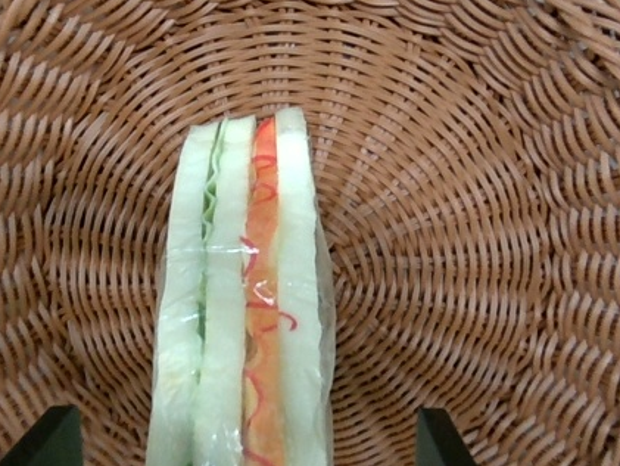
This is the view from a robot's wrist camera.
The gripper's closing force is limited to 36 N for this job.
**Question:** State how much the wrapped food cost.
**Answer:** Can't tell from the photo.

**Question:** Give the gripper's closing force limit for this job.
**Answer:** The closing force limit is 36 N.

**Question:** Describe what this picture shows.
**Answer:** A sandwich in clear plastic wrap, with white bread and green and orange fillings, lies on a brown woven wicker surface, with dark gripper tips at the bottom edge.

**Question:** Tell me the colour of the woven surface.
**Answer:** The woven surface is brown.

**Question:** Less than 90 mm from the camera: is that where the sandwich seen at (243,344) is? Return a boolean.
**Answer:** false

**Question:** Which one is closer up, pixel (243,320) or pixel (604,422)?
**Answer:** pixel (243,320)

